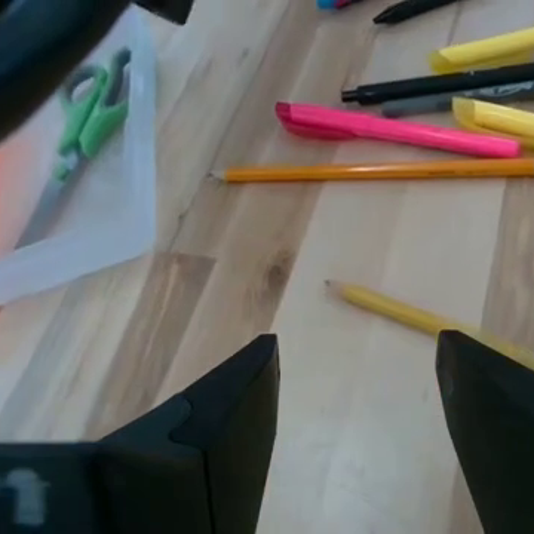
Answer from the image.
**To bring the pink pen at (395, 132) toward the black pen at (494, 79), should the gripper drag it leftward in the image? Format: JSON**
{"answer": "no"}

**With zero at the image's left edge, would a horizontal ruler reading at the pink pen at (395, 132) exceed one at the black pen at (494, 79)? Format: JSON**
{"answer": "no"}

